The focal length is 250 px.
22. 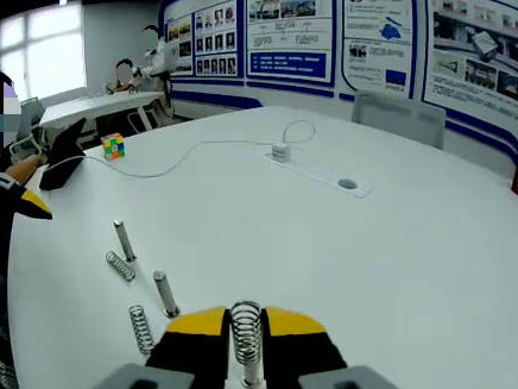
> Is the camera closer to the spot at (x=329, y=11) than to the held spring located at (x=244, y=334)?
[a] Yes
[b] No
b
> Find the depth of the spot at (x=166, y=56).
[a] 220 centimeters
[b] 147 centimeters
a
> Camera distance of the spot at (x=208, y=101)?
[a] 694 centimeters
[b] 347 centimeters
b
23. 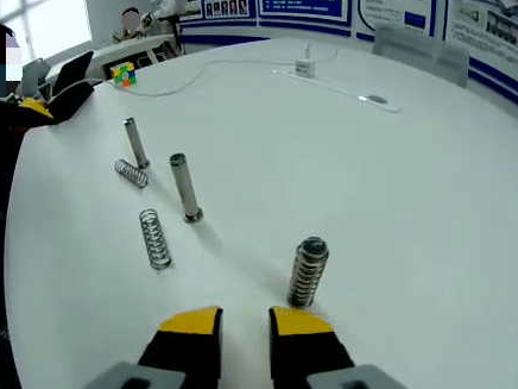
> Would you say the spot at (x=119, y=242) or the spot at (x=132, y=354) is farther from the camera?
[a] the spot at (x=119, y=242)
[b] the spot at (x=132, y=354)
a
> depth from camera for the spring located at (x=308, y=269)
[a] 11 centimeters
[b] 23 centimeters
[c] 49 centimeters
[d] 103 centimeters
a
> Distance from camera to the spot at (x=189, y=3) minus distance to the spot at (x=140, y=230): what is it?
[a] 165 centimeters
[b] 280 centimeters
b
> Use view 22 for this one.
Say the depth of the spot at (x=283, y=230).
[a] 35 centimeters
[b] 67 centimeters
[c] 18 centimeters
a
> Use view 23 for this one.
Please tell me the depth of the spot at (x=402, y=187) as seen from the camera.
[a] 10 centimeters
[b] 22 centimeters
b
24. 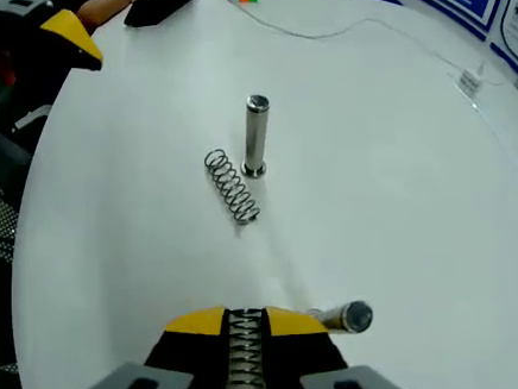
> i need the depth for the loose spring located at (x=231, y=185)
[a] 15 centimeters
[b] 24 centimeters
a
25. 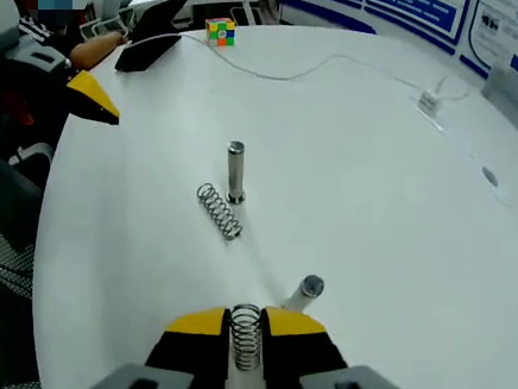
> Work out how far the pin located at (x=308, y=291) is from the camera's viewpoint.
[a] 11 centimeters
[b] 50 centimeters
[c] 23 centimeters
a
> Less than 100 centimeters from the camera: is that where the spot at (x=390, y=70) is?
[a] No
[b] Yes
b
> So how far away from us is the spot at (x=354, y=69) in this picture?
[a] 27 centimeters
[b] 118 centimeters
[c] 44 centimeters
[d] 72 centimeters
c
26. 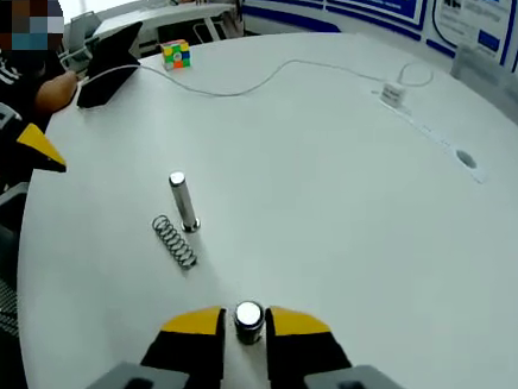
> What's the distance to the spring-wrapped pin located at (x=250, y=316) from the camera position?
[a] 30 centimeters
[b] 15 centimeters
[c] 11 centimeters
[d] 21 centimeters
c
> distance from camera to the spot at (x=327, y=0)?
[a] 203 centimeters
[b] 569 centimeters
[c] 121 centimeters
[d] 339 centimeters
a
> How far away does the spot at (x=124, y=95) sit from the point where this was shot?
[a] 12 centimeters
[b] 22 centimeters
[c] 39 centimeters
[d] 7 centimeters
c
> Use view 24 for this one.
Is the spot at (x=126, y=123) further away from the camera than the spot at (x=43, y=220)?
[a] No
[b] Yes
b
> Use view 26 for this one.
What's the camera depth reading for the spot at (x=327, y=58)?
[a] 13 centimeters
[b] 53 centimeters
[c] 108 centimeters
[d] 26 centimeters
b
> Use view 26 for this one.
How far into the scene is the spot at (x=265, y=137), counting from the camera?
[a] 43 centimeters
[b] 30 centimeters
b
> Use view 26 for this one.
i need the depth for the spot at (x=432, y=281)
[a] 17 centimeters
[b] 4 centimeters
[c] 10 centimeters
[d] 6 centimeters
a
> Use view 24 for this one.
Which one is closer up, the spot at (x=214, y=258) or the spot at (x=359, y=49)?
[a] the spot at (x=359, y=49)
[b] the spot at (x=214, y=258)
b
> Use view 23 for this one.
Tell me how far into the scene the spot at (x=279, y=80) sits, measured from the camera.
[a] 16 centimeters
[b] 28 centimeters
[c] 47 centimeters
c
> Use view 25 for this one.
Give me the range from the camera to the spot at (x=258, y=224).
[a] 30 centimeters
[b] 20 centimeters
b
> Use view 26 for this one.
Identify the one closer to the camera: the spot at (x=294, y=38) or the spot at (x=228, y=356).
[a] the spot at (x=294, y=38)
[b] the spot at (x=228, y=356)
b
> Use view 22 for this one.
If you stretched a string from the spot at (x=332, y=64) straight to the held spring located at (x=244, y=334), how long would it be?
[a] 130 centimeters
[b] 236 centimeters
b
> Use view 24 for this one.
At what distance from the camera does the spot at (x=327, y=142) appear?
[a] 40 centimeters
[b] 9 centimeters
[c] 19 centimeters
c
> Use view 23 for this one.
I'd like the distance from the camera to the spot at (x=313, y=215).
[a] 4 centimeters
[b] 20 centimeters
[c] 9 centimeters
b
